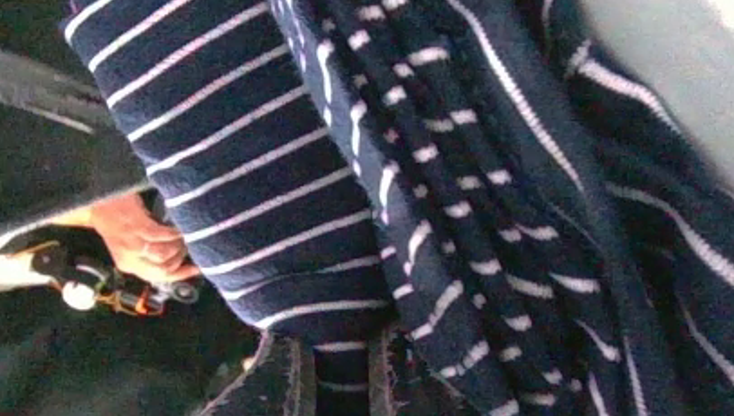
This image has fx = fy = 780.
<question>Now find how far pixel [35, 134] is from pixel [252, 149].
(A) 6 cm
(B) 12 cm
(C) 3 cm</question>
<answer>(A)</answer>
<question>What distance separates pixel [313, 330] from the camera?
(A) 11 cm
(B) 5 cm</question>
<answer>(A)</answer>
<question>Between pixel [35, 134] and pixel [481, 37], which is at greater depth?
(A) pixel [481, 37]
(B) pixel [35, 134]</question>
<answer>(B)</answer>
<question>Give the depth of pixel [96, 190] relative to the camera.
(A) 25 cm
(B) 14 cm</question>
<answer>(B)</answer>
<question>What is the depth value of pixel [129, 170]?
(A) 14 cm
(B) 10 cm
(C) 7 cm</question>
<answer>(A)</answer>
